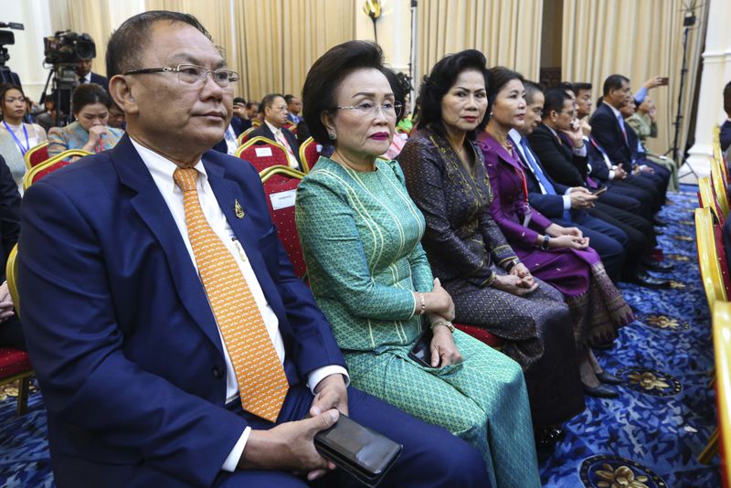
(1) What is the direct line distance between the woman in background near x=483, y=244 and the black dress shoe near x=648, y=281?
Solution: Just about 1.42 meters.
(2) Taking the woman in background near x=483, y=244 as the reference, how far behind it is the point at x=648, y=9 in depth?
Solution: Something like 4.22 meters.
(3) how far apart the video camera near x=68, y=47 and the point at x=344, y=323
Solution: About 3.87 meters, straight-line.
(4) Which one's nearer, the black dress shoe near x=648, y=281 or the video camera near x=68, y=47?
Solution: The nearer one is the black dress shoe.
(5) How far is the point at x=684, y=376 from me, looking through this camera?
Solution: Close to 2.55 meters.
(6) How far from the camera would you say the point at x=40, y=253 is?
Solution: I'd estimate 1.45 meters.
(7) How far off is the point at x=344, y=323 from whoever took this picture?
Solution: Roughly 1.86 meters.
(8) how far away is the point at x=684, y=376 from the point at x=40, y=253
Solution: Best guess: 2.11 meters.
